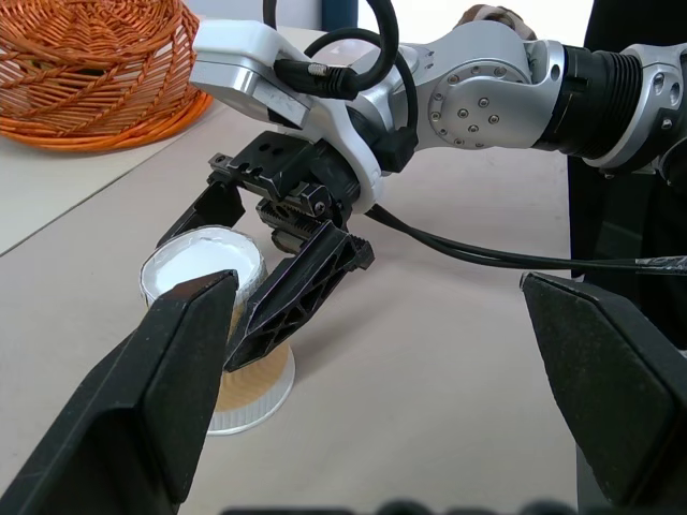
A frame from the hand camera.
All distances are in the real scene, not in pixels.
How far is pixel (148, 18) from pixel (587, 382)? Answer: around 501 mm
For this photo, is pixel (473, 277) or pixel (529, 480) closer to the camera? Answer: pixel (529, 480)
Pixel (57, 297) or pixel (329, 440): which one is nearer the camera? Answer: pixel (329, 440)
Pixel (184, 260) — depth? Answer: around 176 mm
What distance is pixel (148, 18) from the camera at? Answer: around 424 mm
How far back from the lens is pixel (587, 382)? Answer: around 77 mm
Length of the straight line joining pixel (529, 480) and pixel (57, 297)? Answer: around 290 mm
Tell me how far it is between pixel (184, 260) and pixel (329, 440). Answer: around 111 mm
